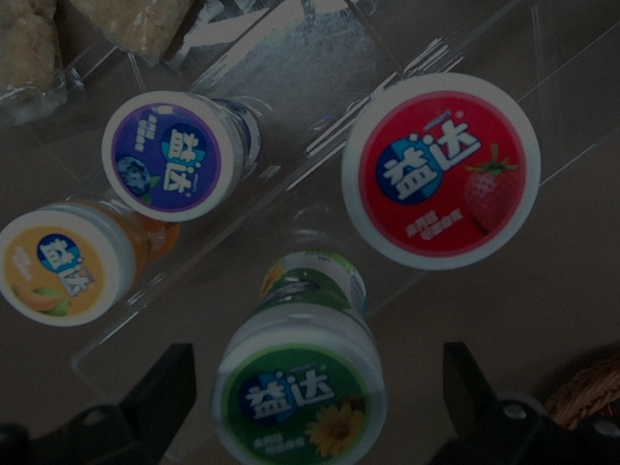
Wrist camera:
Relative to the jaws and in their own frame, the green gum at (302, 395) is 0.00m to the left, 0.00m down and 0.03m back.
